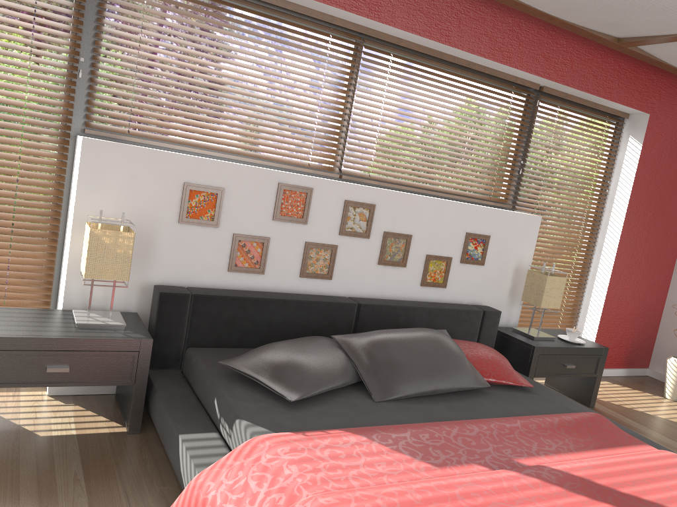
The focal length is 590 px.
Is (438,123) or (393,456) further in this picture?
(438,123)

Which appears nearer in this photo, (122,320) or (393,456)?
(393,456)

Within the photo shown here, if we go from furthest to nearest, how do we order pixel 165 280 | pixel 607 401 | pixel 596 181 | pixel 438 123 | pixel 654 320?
pixel 654 320 > pixel 596 181 > pixel 607 401 > pixel 438 123 > pixel 165 280

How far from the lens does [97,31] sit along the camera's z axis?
9.18 ft

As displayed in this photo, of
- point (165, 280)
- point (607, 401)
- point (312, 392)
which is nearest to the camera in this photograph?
point (312, 392)

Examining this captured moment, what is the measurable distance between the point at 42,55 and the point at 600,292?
4173 millimetres

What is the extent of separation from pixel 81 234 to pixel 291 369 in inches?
45.2

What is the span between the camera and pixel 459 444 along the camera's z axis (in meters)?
2.16

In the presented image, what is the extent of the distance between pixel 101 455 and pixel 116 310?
0.73 metres

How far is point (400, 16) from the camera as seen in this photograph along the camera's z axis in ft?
10.8

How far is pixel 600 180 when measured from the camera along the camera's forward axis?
469 centimetres

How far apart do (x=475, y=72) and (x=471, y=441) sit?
101 inches

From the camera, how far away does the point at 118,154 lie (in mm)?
2664

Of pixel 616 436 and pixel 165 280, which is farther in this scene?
pixel 165 280

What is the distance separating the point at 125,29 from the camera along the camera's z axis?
9.24ft

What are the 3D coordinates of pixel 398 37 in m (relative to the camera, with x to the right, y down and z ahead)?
(0.36, -1.29, 3.50)

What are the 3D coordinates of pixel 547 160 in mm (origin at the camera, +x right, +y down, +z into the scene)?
(1559, -699, 4382)

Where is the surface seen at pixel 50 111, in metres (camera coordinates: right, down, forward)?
(-1.35, -0.66, 2.74)

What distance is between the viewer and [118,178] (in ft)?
8.81

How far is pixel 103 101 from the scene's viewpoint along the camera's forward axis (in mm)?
2900

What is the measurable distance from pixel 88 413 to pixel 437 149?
8.38 feet

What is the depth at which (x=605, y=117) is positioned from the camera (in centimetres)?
448

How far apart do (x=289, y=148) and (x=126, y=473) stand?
6.23 ft
